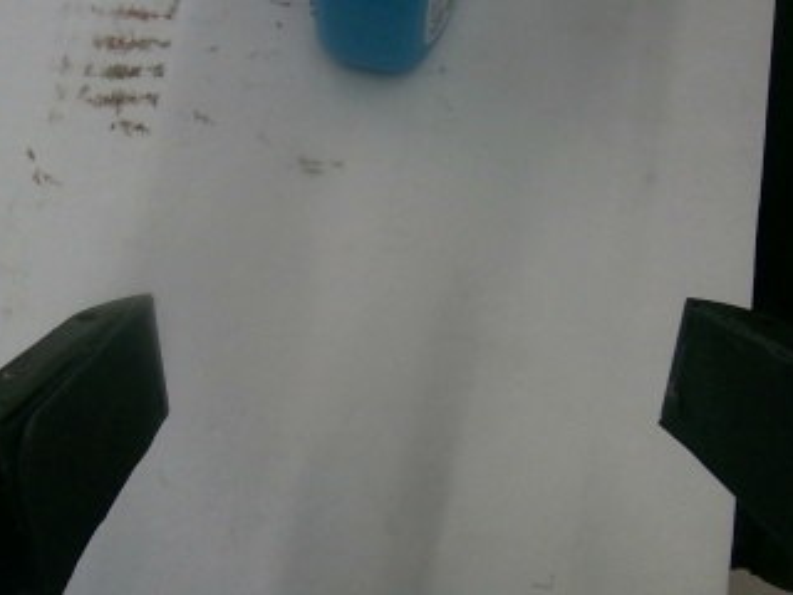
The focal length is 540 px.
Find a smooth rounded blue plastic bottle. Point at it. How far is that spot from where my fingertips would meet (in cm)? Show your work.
Where the fingertips would meet: pixel (405, 333), depth ≈ 11.4 cm
Smooth rounded blue plastic bottle: pixel (380, 33), depth ≈ 17.4 cm
Ahead = object depth − fingertip depth = 17.4 − 11.4 = 6.0 cm
Right of the fingertips ≈ -0.3 cm
Down from the fingertips ≈ -9.3 cm
Distance = √(ahead² + right² + down²) = √(6.0² + (-0.3)² + (-9.3)²) = 11.1 cm
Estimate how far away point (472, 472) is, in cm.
18.3
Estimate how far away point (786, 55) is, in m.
0.304
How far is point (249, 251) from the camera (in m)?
0.192
